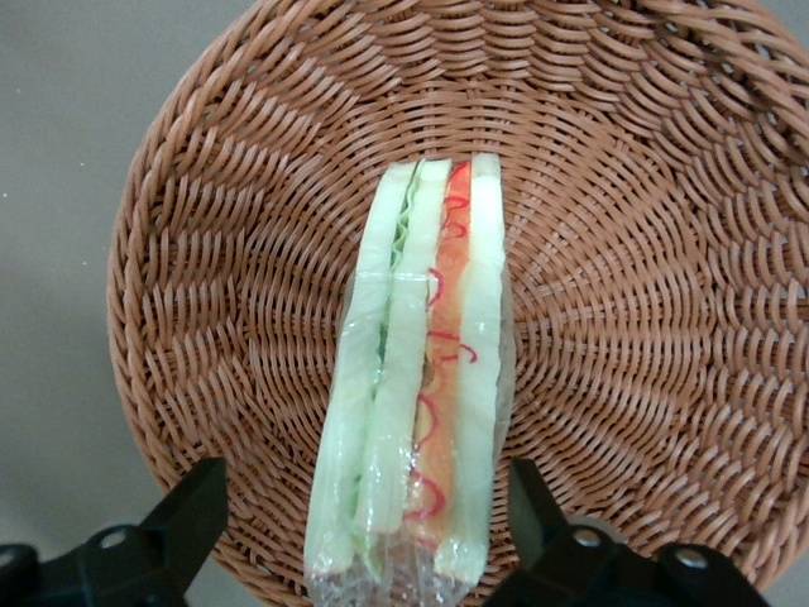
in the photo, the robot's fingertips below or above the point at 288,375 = below
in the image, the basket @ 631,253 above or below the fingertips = above
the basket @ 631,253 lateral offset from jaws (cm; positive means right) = 10.8
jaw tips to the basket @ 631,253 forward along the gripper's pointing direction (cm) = 5.7
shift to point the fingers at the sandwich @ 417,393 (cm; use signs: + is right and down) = (1.5, -3.3)
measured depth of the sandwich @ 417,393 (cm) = 13.8
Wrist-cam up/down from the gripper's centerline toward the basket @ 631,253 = up
